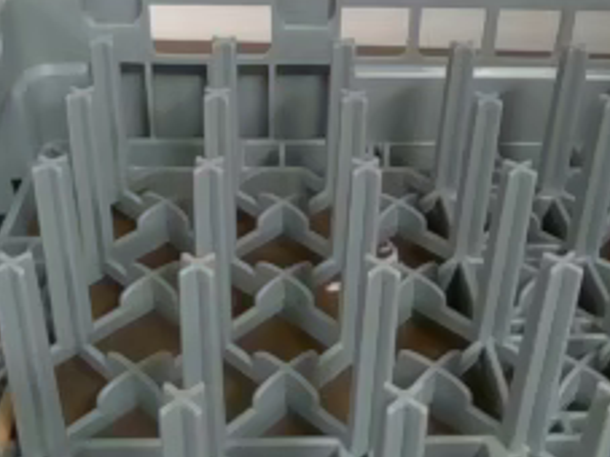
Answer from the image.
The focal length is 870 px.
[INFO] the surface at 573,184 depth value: 442 mm
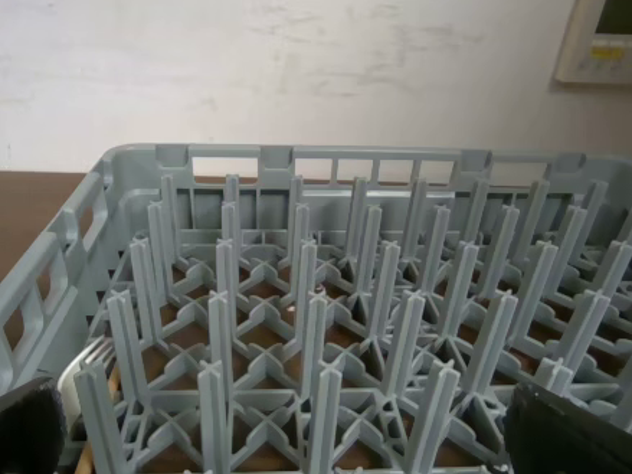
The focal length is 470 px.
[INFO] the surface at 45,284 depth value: 291 mm
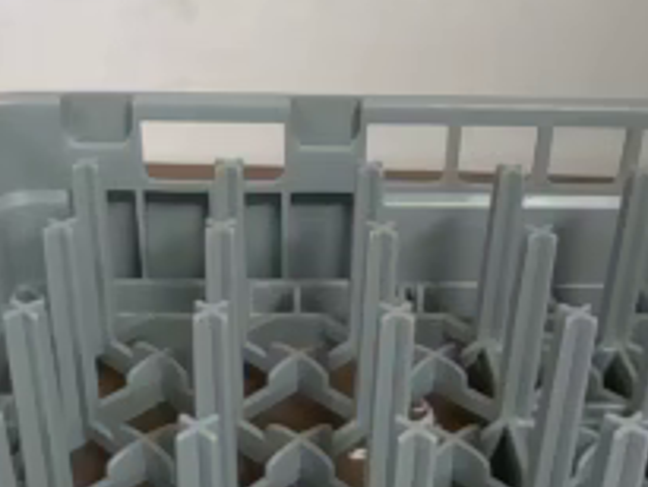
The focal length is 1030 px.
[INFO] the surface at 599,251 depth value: 451 mm
